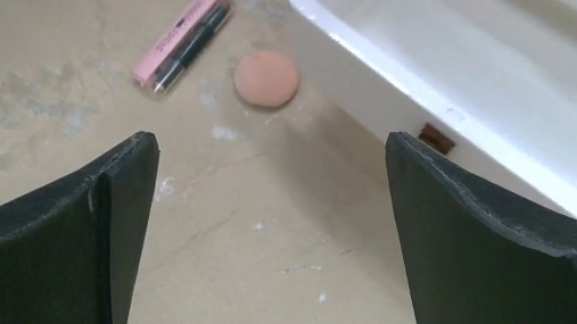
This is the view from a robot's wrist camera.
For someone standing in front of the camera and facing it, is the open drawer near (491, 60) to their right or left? left
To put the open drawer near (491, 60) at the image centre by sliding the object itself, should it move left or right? left
